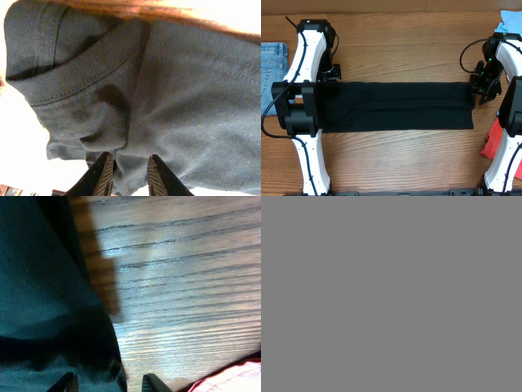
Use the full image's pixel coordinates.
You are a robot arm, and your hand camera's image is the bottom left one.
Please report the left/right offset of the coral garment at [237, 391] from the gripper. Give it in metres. Right 0.113 metres
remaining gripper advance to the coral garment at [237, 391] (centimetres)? 6.1 centimetres
